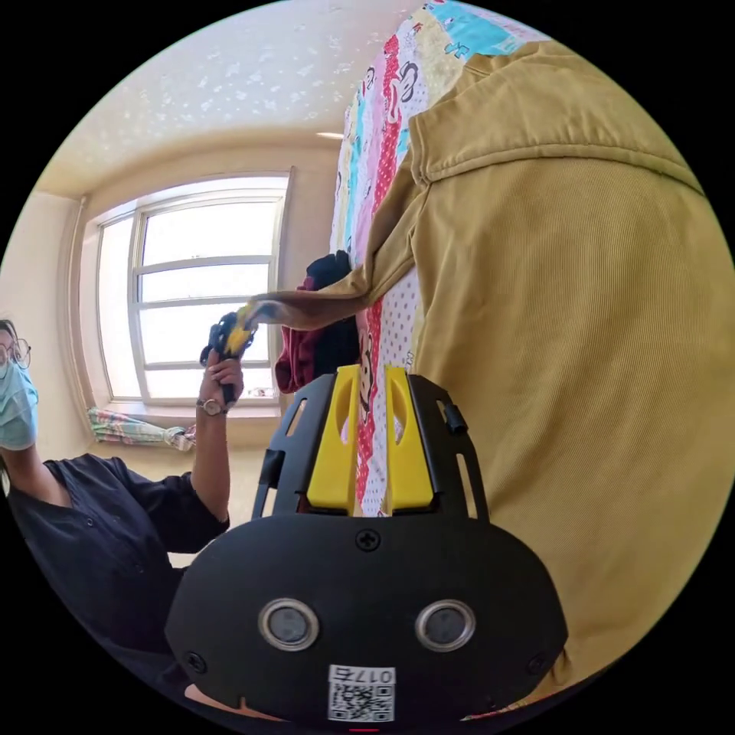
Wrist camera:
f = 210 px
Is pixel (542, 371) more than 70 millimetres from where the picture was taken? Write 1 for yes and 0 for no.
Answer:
1
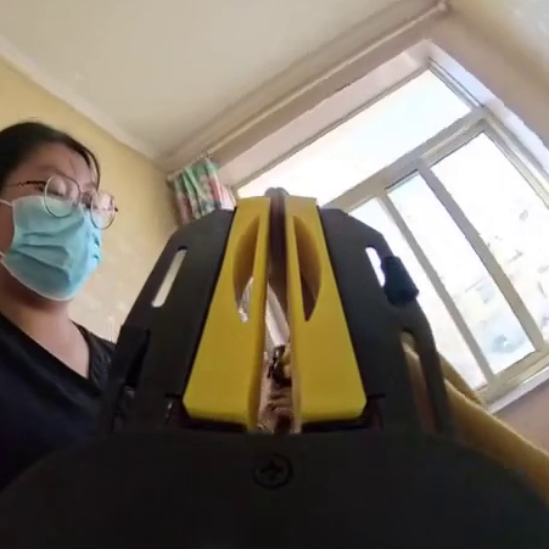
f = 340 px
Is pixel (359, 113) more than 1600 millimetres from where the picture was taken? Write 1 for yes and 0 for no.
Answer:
1
